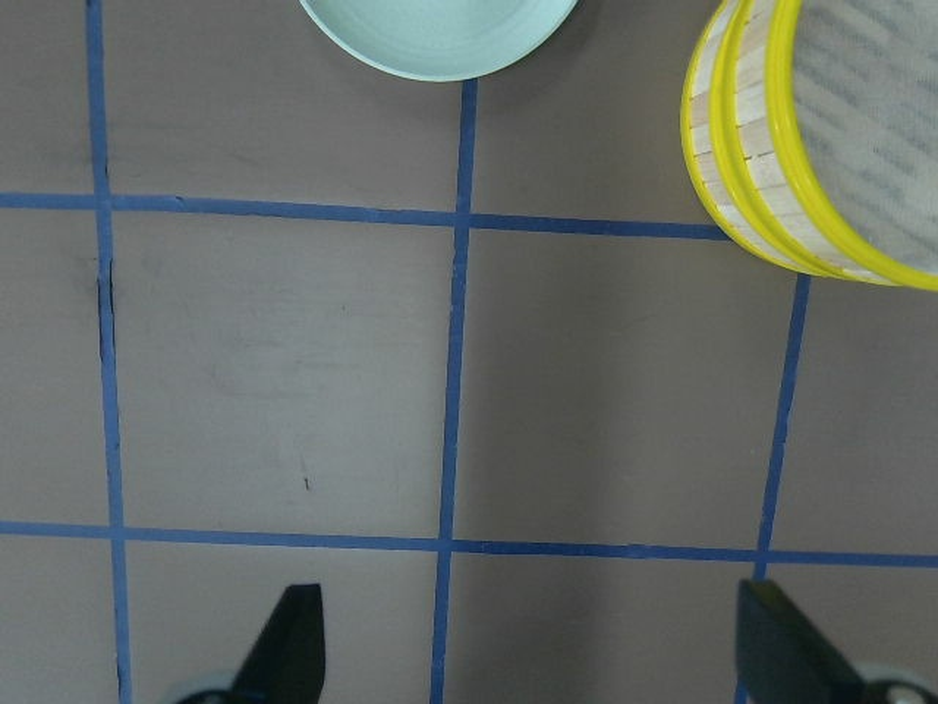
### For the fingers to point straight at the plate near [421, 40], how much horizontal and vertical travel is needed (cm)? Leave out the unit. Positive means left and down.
[4.5, -22.7]

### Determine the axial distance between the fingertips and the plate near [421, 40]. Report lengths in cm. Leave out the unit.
29.4

